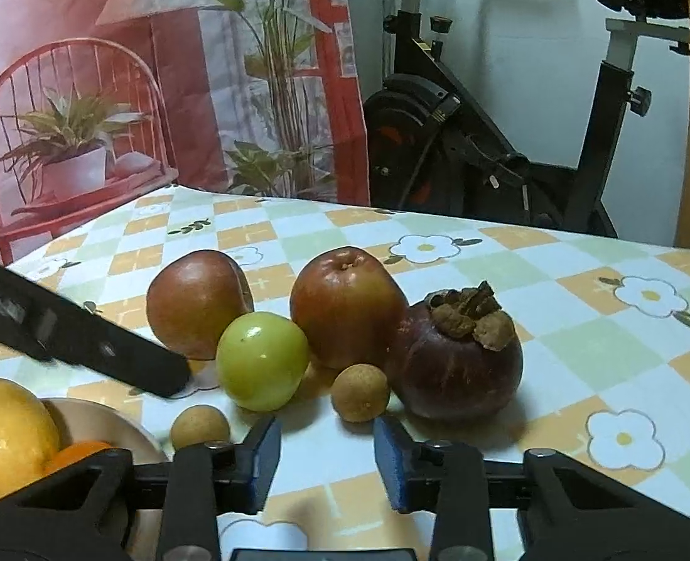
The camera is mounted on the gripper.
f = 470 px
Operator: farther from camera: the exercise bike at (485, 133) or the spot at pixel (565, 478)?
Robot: the exercise bike at (485, 133)
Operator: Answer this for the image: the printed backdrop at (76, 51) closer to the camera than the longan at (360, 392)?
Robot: no
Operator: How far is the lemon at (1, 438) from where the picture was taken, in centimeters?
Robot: 14.5 cm
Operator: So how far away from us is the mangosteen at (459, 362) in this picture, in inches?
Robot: 6.7 in
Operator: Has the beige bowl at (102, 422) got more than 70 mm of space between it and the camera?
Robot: yes
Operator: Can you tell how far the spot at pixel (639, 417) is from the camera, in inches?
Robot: 7.3 in
